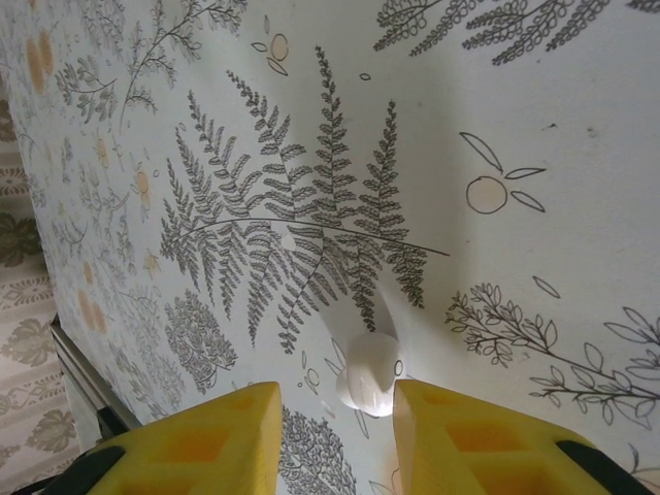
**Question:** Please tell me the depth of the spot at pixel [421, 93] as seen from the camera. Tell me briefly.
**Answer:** Relative to the camera, the spot at pixel [421, 93] sits at a depth of 9 cm.

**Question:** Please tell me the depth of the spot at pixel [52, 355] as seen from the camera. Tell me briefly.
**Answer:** Relative to the camera, the spot at pixel [52, 355] sits at a depth of 55 cm.

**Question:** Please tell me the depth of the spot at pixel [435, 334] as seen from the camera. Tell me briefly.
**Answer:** Relative to the camera, the spot at pixel [435, 334] sits at a depth of 10 cm.

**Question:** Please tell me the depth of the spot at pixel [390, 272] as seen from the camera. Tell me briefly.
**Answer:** Relative to the camera, the spot at pixel [390, 272] sits at a depth of 10 cm.

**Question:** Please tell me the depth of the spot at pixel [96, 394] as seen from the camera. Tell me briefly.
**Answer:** Relative to the camera, the spot at pixel [96, 394] sits at a depth of 40 cm.

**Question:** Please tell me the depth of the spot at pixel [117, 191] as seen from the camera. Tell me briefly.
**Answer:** Relative to the camera, the spot at pixel [117, 191] sits at a depth of 24 cm.

